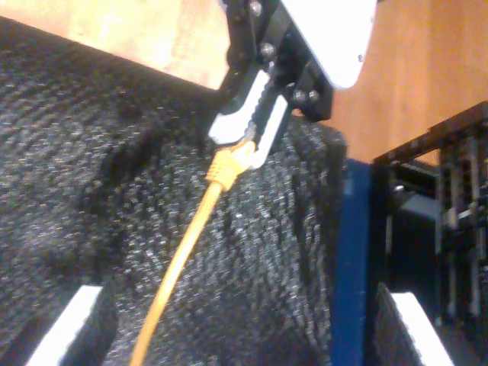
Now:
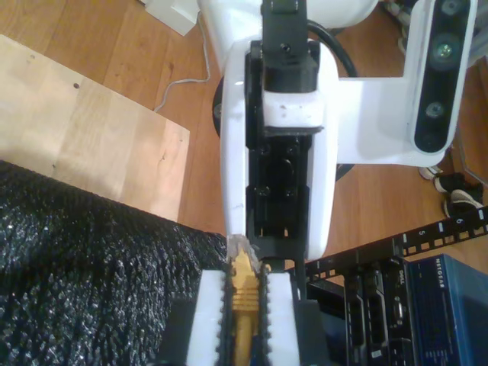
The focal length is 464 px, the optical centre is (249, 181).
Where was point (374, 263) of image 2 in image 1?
[467, 129]
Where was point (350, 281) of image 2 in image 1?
[443, 152]
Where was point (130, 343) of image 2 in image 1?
[234, 204]
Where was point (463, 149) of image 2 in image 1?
out of view
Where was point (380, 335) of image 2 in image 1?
[470, 196]
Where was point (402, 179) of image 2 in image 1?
out of view
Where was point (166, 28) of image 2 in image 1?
out of view
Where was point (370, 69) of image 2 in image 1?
out of view
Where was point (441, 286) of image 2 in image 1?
out of view
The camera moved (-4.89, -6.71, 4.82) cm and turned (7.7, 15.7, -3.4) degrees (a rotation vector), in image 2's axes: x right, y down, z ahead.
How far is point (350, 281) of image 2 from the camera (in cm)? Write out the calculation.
Match in image 1: (443, 152)
Lens distortion: small
Corrected for the turn = (443, 152) rotated by (-7.7, -15.7, 3.4) degrees = (305, 222)
Parallax in y = 222 - 281 = -59 px
Pixels from centre = 222 - 181 = 41 px
Depth = (focal length * move down - pixels from centre * move ahead) / parallax = (464 * (-6.71) - 41 * 4.82) / (-59) = (-3113.44 - 197.62) / (-59) = -3311.06 / (-59) = 56.1 cm
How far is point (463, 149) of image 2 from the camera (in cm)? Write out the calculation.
Match in image 1: out of view, so can't triangulate
Depth ~ 292.3 cm
